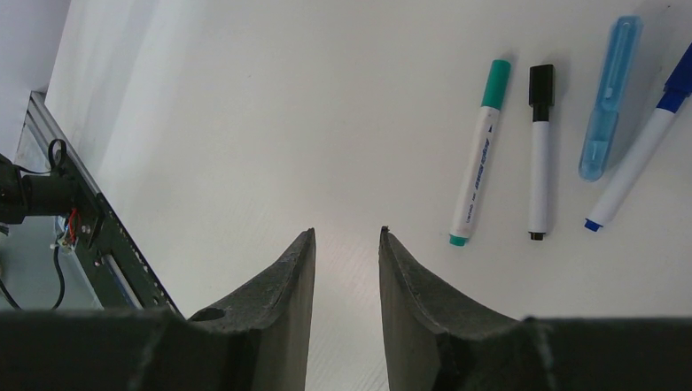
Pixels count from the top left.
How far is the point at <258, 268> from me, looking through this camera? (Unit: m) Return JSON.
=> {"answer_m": 0.373}
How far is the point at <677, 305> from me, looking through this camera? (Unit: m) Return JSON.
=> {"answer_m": 0.191}
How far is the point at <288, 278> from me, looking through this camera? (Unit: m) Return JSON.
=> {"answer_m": 0.098}
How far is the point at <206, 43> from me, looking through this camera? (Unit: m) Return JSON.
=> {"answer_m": 0.432}
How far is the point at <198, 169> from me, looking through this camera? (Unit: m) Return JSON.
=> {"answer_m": 0.432}
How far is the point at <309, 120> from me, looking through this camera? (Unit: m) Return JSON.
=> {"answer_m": 0.339}
